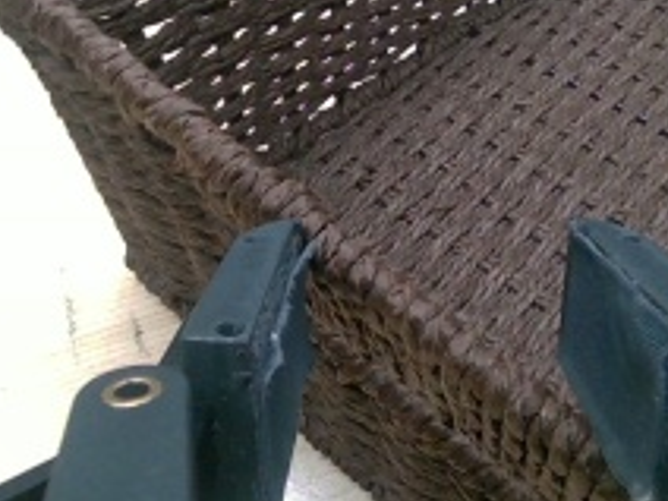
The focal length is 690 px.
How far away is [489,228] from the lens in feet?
0.800

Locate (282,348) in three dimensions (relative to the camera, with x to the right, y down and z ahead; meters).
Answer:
(-0.006, 0.012, 0.086)

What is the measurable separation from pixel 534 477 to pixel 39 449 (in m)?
0.172

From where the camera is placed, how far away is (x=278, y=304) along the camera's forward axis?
88 mm

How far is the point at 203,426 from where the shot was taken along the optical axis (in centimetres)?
7.6

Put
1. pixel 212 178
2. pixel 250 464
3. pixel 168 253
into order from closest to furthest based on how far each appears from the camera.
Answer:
pixel 250 464, pixel 212 178, pixel 168 253

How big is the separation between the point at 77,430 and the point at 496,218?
7.88 inches

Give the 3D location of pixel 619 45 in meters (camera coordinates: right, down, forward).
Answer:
(0.127, -0.091, 0.297)

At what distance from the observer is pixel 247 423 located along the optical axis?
7.6 cm

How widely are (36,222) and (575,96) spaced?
0.728 feet

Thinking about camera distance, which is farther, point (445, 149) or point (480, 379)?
point (445, 149)

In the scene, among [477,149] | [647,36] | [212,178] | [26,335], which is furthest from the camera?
[647,36]

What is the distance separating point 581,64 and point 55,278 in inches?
9.07

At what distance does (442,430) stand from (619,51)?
9.26 inches

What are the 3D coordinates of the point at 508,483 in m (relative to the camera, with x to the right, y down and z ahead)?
(0.029, 0.038, 0.111)

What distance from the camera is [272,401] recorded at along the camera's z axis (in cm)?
8.1

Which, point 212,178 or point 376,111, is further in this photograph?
point 376,111

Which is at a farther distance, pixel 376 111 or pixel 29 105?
pixel 29 105

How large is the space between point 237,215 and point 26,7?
84 mm

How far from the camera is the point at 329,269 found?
0.107 m

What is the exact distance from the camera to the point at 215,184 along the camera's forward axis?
0.127 meters

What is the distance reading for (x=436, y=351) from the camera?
95mm

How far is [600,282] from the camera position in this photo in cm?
9.0
